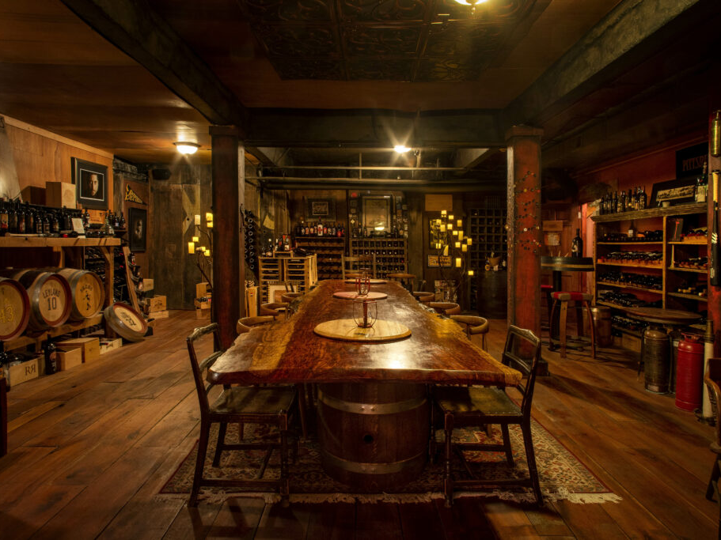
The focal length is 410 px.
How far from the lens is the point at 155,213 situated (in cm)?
901

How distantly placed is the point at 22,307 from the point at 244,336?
3.30m

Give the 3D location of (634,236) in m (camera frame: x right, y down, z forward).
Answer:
(4.00, -0.50, 5.75)

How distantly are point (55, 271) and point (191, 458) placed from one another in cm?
370

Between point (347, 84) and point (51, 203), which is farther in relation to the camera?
point (51, 203)

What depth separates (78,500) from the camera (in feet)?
7.52

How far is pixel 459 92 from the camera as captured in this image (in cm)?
458

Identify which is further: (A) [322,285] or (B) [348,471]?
(A) [322,285]

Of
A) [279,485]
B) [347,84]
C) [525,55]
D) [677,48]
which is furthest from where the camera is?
[347,84]

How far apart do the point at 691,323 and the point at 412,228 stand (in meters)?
6.31

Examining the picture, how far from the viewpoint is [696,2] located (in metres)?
2.19

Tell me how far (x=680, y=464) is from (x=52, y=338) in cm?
679

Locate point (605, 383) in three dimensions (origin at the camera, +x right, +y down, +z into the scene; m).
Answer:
(2.54, 1.18, 4.10)

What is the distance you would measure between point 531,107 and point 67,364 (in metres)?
6.02

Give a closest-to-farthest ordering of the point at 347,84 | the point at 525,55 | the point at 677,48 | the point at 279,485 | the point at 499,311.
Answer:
the point at 279,485 < the point at 677,48 < the point at 525,55 < the point at 347,84 < the point at 499,311

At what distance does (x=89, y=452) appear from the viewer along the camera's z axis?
2.85 metres

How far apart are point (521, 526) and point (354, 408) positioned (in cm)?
101

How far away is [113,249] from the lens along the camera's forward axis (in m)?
6.89

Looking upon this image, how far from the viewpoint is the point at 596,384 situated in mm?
4078

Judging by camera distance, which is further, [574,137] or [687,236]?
[574,137]

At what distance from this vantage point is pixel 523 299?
4.61 metres

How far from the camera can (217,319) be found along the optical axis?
4.92 meters

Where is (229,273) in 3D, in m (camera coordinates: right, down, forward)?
(-1.56, 0.05, 4.92)
